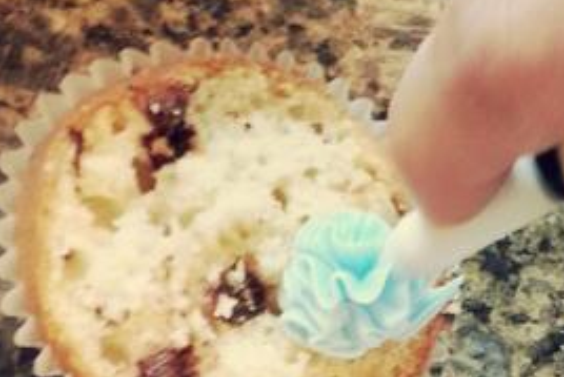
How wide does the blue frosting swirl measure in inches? 0.9 in.
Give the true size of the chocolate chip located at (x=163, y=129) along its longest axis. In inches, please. 0.6 in.
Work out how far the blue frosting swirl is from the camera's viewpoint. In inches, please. 10.2 in.
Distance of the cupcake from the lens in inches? 10.3 in.
